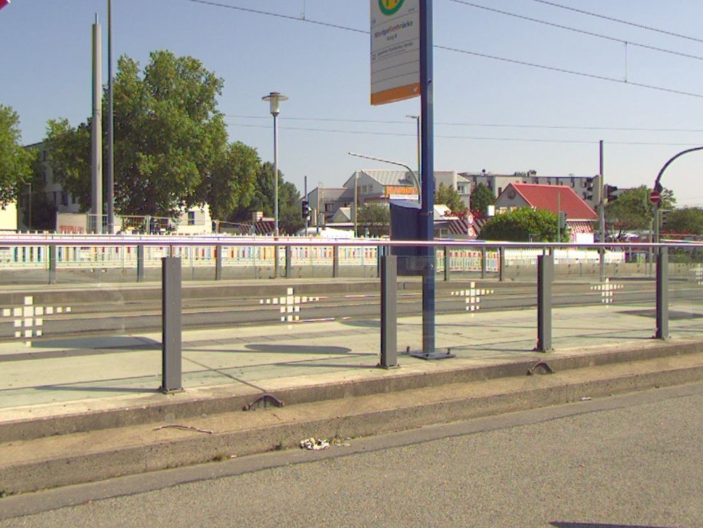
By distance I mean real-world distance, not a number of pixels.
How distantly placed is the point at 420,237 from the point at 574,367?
2.07m

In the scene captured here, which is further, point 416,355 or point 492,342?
point 492,342

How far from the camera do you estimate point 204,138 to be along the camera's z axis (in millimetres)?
62743

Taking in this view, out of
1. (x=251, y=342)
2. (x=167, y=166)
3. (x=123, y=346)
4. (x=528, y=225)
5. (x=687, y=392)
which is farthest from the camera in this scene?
(x=167, y=166)

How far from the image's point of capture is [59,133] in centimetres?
6366

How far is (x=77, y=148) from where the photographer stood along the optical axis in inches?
2498

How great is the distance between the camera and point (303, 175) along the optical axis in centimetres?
3325

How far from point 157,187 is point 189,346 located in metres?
59.0

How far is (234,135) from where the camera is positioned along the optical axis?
69381 millimetres

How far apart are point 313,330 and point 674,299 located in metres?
7.42

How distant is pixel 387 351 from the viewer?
6171 millimetres

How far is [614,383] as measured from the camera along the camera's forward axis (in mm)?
7248

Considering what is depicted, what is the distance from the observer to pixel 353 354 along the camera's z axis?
20.6 ft

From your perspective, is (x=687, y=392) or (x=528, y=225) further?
(x=528, y=225)

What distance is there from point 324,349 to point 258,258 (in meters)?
16.1

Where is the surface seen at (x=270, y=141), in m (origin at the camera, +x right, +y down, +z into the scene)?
(-2.05, -2.95, 17.77)

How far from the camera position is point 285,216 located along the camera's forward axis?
55.4 meters

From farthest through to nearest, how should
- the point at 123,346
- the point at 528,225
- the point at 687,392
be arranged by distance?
1. the point at 528,225
2. the point at 687,392
3. the point at 123,346

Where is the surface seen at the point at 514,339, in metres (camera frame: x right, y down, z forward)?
(1.60, 0.72, 7.56)

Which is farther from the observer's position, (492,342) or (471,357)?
(492,342)

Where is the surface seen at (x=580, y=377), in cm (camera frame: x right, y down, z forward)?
(201, 97, 688)

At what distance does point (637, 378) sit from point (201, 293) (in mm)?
8309

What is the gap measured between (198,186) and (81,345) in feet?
201
